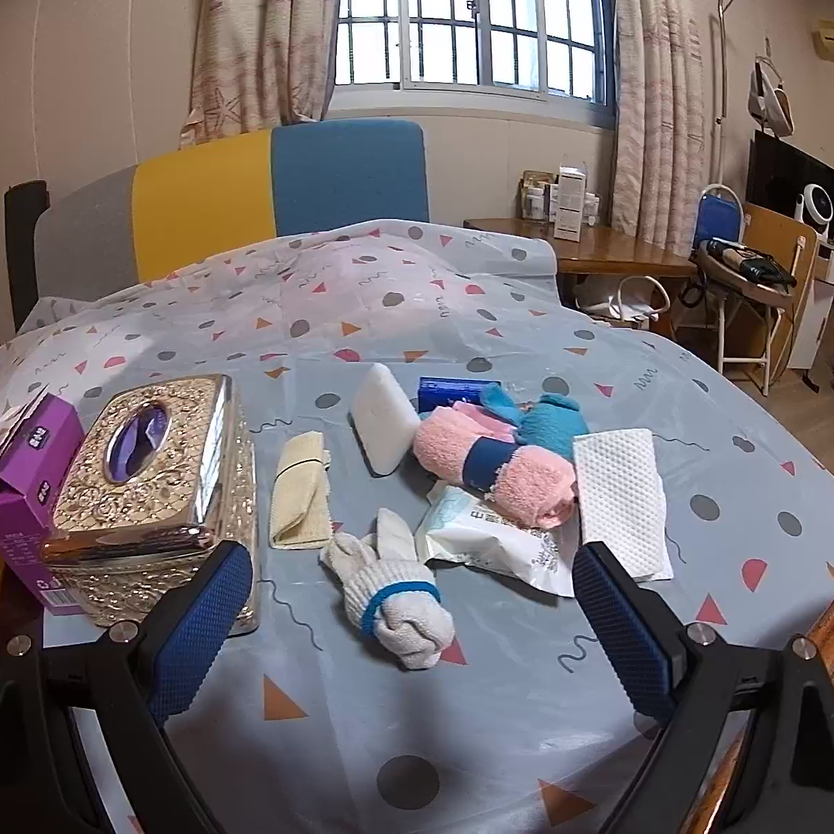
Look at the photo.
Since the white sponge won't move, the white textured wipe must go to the left in the image to meet it.
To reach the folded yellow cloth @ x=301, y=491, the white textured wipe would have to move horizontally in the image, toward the left.
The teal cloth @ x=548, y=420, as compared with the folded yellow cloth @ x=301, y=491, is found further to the right in the image.
